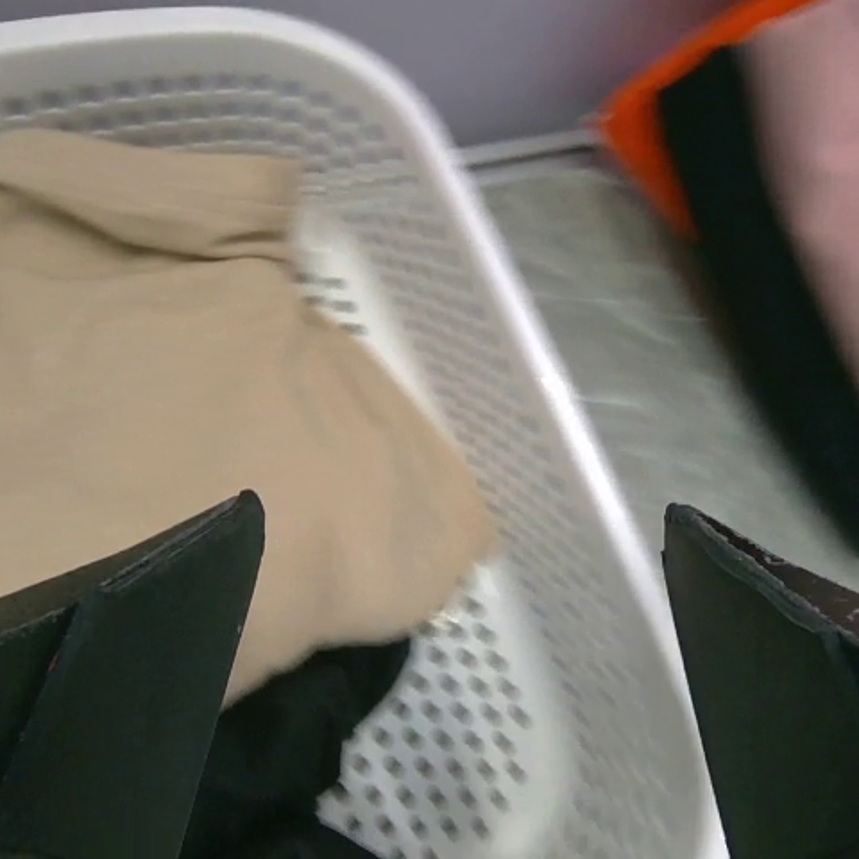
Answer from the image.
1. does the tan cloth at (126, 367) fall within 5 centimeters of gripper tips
No.
